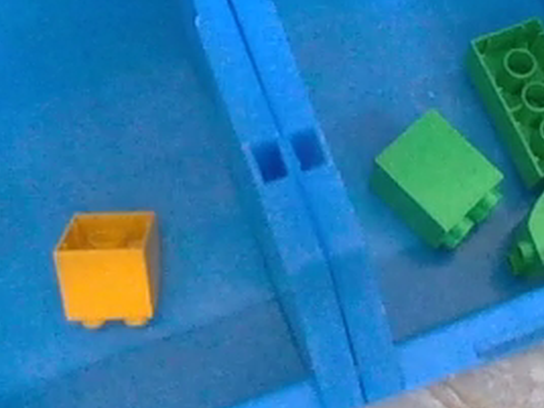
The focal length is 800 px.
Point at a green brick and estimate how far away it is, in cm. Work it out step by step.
Position in the image: (439, 185)
Edge pixels: (402, 216), (472, 146)
Span in the image = √((472 - 402)² + (216 - 146)²) = 99 px
True span ≈ 3.8 cm
Depth = focal length · true span / span in the image = 800 · 3.8 / 99 = 30.7 cm
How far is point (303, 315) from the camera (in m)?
0.22
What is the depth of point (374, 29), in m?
0.35
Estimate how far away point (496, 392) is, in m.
0.31
